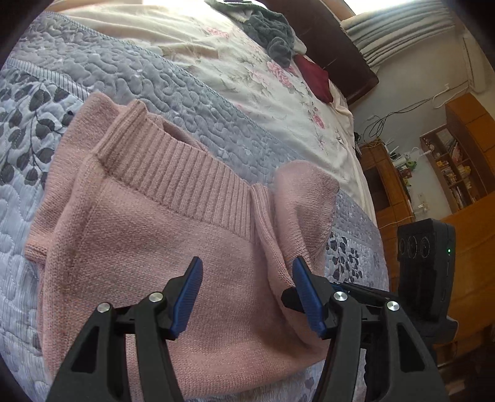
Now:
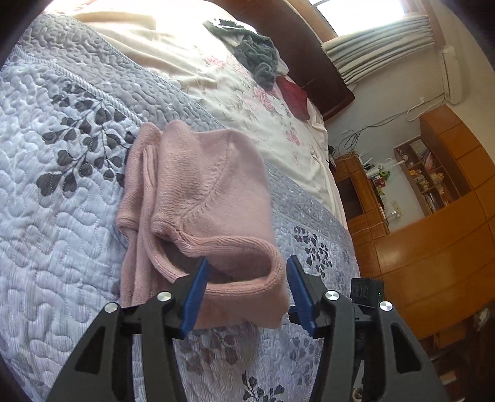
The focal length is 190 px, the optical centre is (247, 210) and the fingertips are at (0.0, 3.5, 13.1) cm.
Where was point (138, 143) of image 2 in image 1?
[73, 122]
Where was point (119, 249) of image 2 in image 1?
[35, 288]
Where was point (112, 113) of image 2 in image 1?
[52, 92]
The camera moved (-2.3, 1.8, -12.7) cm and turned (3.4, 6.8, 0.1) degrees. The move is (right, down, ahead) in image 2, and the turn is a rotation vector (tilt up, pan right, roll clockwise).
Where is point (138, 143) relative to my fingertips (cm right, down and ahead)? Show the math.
Match in image 1: (73, 122)
Lens distortion: too large to triangulate
Estimated depth ≈ 21.0 cm
Right of the camera ≈ -14.4 cm
Down from the camera ≈ -8.8 cm
From the fingertips = (right, down, depth) − fingertips = (-14.4, -8.8, 21.0) − (0.0, 3.5, 13.1) = (-14.4, -12.3, 7.9) cm
Between the fingers? no
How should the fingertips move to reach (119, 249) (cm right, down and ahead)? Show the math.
Match in image 1: (35, 288)
Lens distortion: too large to triangulate
Estimated depth ≈ 16.3 cm
Right of the camera ≈ -13.4 cm
Down from the camera ≈ 4.0 cm
From the fingertips = (right, down, depth) − fingertips = (-13.4, 4.0, 16.3) − (0.0, 3.5, 13.1) = (-13.4, 0.5, 3.2) cm
Between the fingers? no
